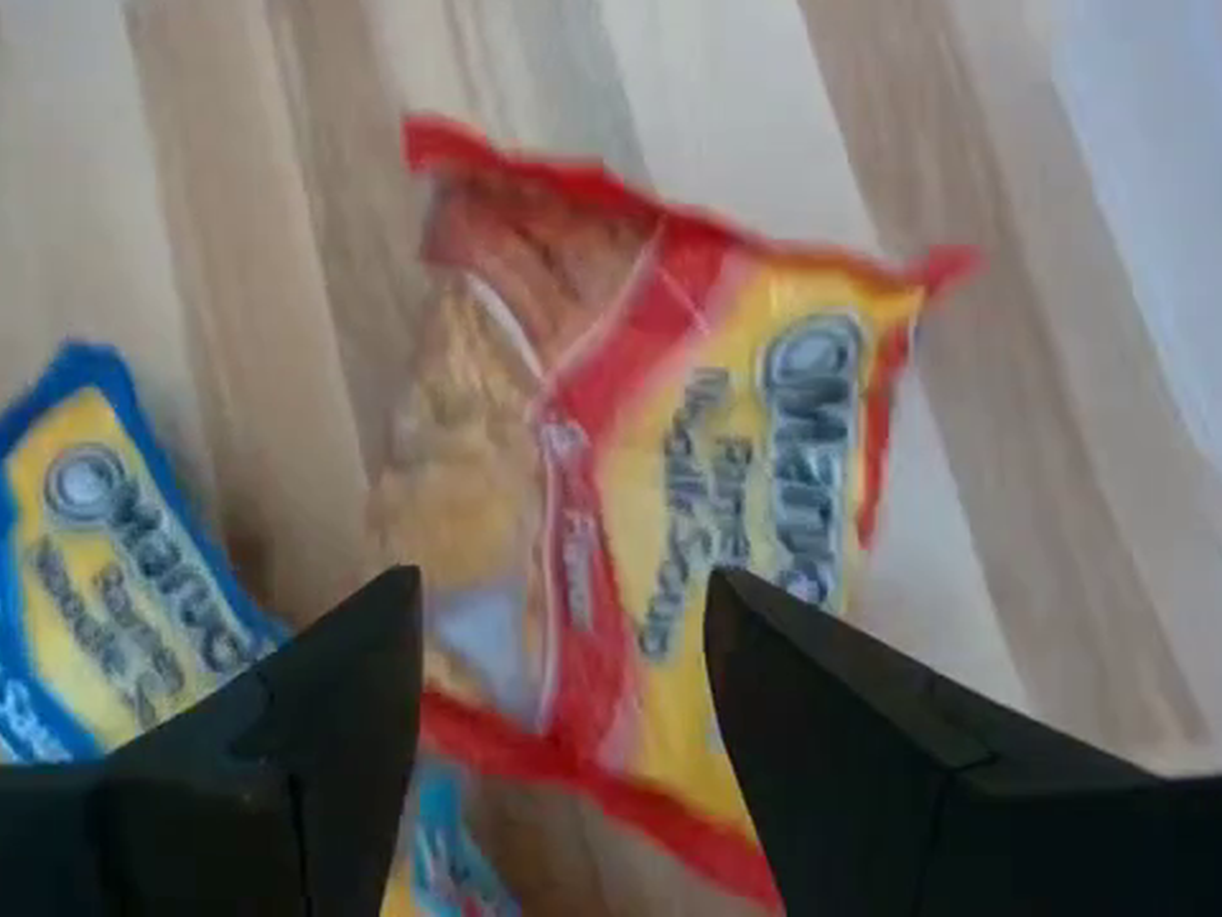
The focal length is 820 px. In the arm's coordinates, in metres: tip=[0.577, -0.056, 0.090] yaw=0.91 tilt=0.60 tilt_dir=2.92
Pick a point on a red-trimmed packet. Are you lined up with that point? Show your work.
Red-trimmed packet: at (647, 403)
Going straight down, the gripper lands at: (624, 603)
Offset right in the picture ~ 0.006 m
Offset up in the picture ~ 0.040 m
Picture right, in the arm's axes = (cos(yaw), sin(yaw)) = (cos(0.91), sin(0.91)) = (0.614, 0.790)
Picture up, in the arm's axes = (-sin(yaw), cos(yaw)) = (-0.790, 0.614)
Move = offset right * picture right + offset up * picture up = 0.006 * (0.614, 0.790) + 0.040 * (-0.790, 0.614) = (-0.028, 0.029) m
Goal = tip + move = (0.577, -0.056) + (-0.028, 0.029) = (0.549, -0.027) m
Length of the move = sqrt((-0.028)**2 + 0.029**2) = 0.040 m
Lined up (within 0.02 m)? 0.040 >= 0.02, so no
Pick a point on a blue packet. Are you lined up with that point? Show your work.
Blue packet: at (59, 622)
Going straight down, the gripper lands at: (624, 603)
Offset right in the picture ~ -0.130 m
Offset up in the picture ~ -0.005 m
Picture right, in the arm's axes = (cos(yaw), sin(yaw)) = (cos(0.91), sin(0.91)) = (0.614, 0.790)
Picture up, in the arm's axes = (-sin(yaw), cos(yaw)) = (-0.790, 0.614)
Move = offset right * picture right + offset up * picture up = -0.130 * (0.614, 0.790) + (-0.005) * (-0.790, 0.614) = (-0.076, -0.106) m
Goal = tip + move = (0.577, -0.056) + (-0.076, -0.106) = (0.501, -0.162) m
Length of the move = sqrt((-0.076)**2 + (-0.106)**2) = 0.130 m
Lined up (within 0.02 m)? 0.130 >= 0.02, so no
